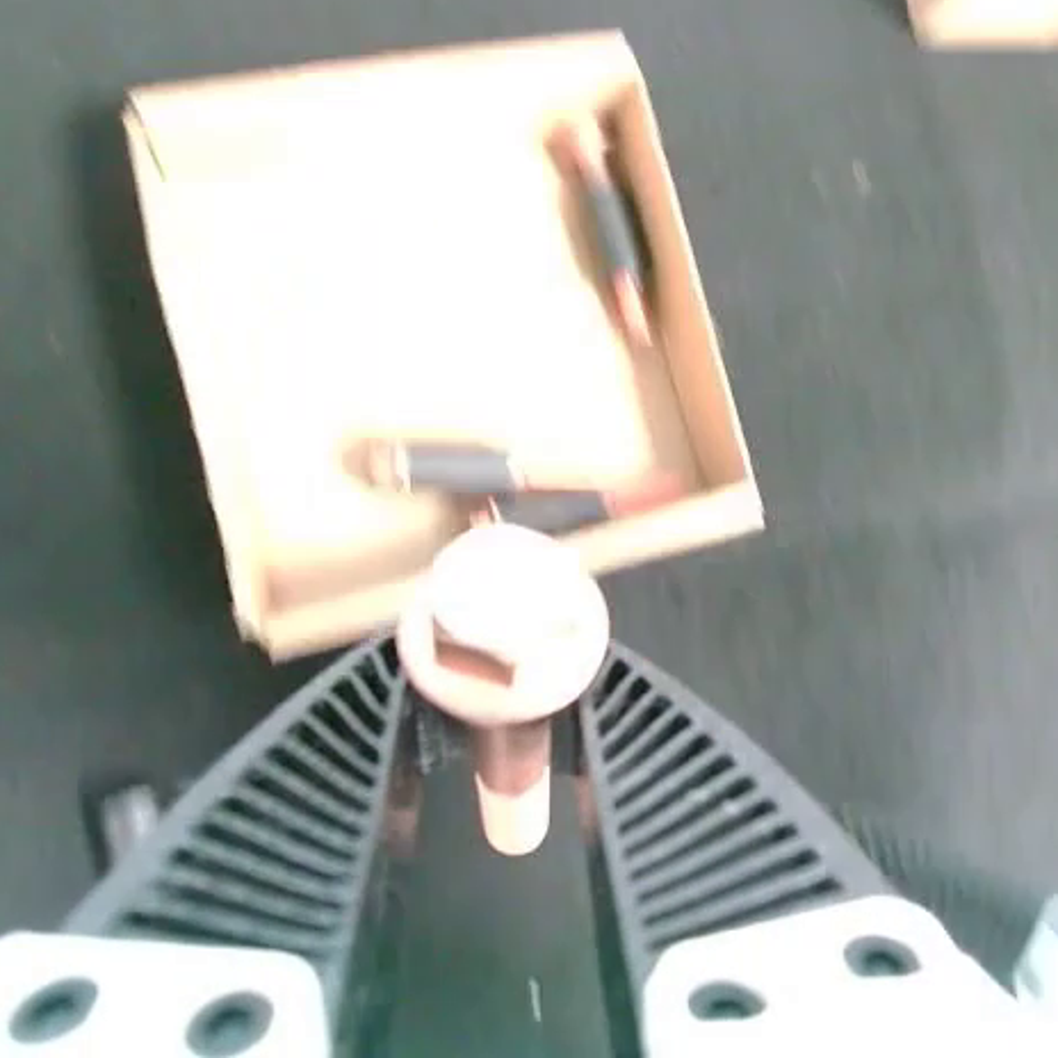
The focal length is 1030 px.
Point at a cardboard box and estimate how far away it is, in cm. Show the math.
Location: (370, 254)
Edge pixels: (184, 379), (692, 259)
Span in pixels = sqrt((692 - 184)**2 + (379 - 259)**2) = 522 px
Real span ~ 16.7 cm
Depth = focal length * real span / span in pixels = 1030 * 16.7 / 522 = 33.0 cm
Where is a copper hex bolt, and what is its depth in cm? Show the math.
Location: (507, 623)
Edge pixels: (400, 653), (565, 707)
Span in pixels = sqrt((565 - 400)**2 + (707 - 653)**2) = 174 px
Real span ~ 1.8 cm
Depth = focal length * real span / span in pixels = 1030 * 1.8 / 174 = 10.7 cm
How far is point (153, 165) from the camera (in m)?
0.339
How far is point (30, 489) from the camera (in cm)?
31.3
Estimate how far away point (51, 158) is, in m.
0.344
